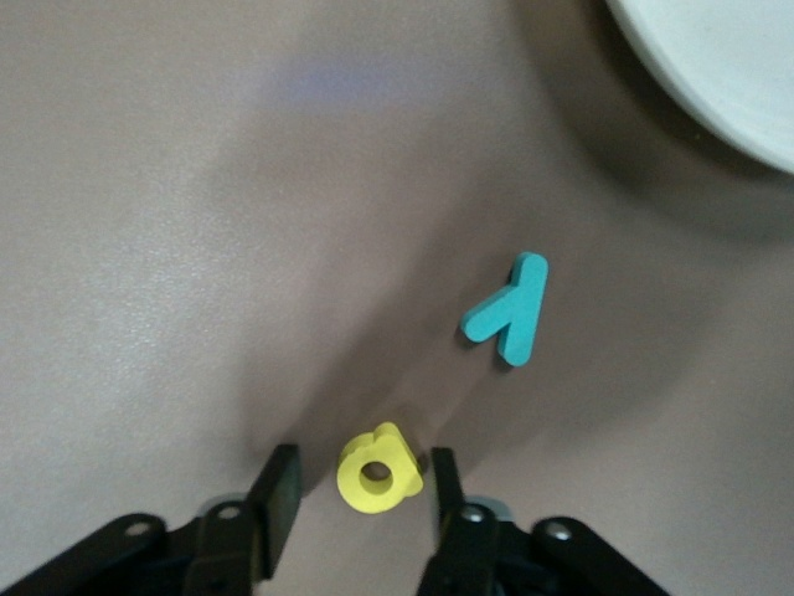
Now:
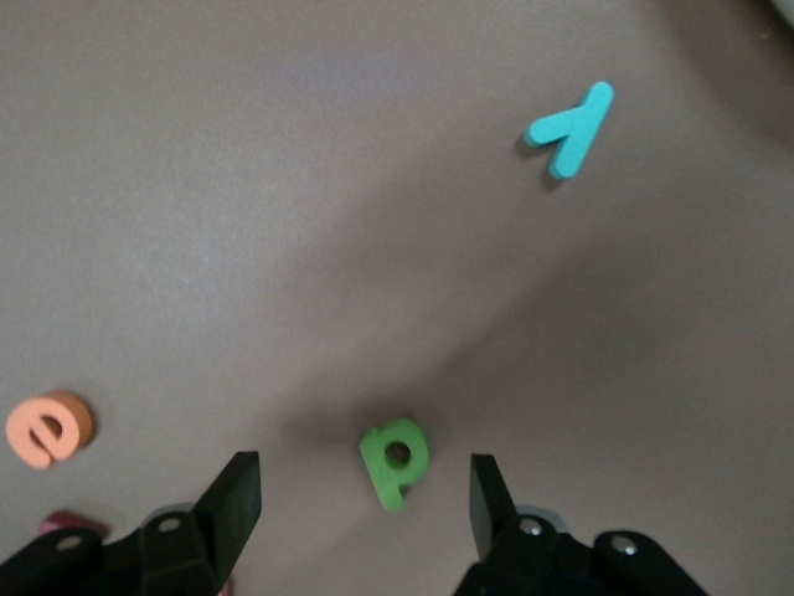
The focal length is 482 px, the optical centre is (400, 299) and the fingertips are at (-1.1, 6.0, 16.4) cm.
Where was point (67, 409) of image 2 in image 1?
out of view
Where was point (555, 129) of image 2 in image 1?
[494, 320]
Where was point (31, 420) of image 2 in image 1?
out of view
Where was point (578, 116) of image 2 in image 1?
[516, 300]
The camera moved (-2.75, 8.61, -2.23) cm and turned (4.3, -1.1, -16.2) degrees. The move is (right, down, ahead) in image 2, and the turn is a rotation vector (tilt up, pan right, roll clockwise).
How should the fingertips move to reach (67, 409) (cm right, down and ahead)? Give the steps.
In image 1: out of view, so can't triangulate
Estimated depth ≈ 17.7 cm
Right of the camera ≈ -12.4 cm
Down from the camera ≈ 4.1 cm
Offset = (right, down, depth) - fingertips = (-12.4, 4.1, 17.7) - (-1.1, 6.0, 16.4) = (-11.3, -1.9, 1.3) cm
Between the fingers? no
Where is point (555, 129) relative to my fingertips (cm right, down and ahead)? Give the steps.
In image 1: (494, 320)
Lens distortion: small
With the camera's turn undone = (494, 320) rotated by (-4.3, 1.1, 16.2) degrees = (489, 383)
Disparity in y = 383 - 129 = 254 px
Pixels from centre = 383 - 299 = 84 px
Depth = (focal length * move down - pixels from centre * move ahead) / disparity = (482 * 8.61 - 84 * (-2.23)) / 254 = (4150.02 - (-187.32)) / 254 = 4337.34 / 254 = 17.1 cm
Right of the camera = (x - centre x) * depth / focal length = (555 - 400) * 17.1 / 482 = 5.5 cm
Down from the camera = (y - centre y) * depth / focal length = (129 - 299) * 17.1 / 482 = -6.0 cm
Offset = (right, down, depth) - fingertips = (5.5, -6.0, 17.1) - (-1.1, 6.0, 16.4) = (6.6, -12.0, 0.7) cm
Between the fingers? no
